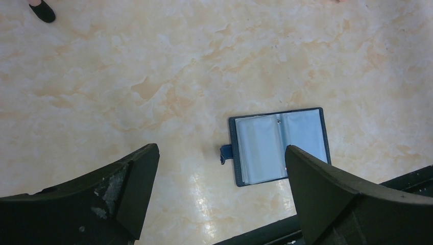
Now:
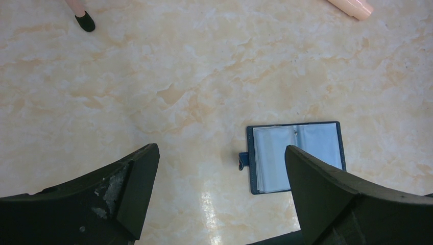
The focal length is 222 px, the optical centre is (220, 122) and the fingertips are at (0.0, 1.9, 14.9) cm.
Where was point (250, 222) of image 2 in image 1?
[237, 214]
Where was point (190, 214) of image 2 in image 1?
[175, 211]
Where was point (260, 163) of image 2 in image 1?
[244, 155]
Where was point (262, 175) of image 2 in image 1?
[247, 167]
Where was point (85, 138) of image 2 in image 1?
[56, 140]
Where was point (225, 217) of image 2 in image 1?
[212, 211]
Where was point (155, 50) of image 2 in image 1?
[126, 41]
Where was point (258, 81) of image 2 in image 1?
[238, 70]
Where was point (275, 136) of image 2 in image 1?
[259, 126]
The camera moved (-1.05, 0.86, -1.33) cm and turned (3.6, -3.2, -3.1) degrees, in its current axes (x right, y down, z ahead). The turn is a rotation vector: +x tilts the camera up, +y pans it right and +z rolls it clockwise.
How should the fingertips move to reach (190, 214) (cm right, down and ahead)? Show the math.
Same point in image 1: (175, 211)
Lens distortion: small
Corrected for the turn = (175, 211) rotated by (-3.6, 3.2, 3.1) degrees = (182, 224)
Shift in y = 224 − 214 = 10 px
Pixels from centre = 224 − 122 = 102 px
Depth = (focal length × move down − pixels from centre × move ahead) / shift = (222 × 0.86 − 102 × (-1.33)) / 10 = (190.92 − (-135.66)) / 10 = 326.58 / 10 = 32.7 cm
Right of the camera = (x − centre x) × depth / focal length = (190 − 220) × 32.7 / 222 = -4.4 cm
Down from the camera = (y − centre y) × depth / focal length = (214 − 122) × 32.7 / 222 = 13.6 cm
From the fingertips = (right, down, depth) − fingertips = (-4.4, 13.6, 32.7) − (0.0, 1.9, 14.9) = (-4.4, 11.7, 17.8) cm
Between the fingers? no
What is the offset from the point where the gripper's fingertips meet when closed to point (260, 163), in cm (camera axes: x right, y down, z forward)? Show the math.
Same point in image 1: (244, 155)
Lens distortion: small
Corrected for the turn = (244, 155) rotated by (-3.6, 3.2, 3.1) degrees = (255, 171)
Shift in y = 171 − 163 = 8 px, too small to triangulate
Depth ≈ 33.4 cm
Right of the camera = (x − centre x) × depth / focal length = (260 − 220) × 33.4 / 222 = 6.0 cm
Down from the camera = (y − centre y) × depth / focal length = (163 − 122) × 33.4 / 222 = 6.2 cm
From the fingertips = (right, down, depth) − fingertips = (6.0, 6.2, 33.4) − (0.0, 1.9, 14.9) = (6.0, 4.3, 18.5) cm
Between the fingers? no
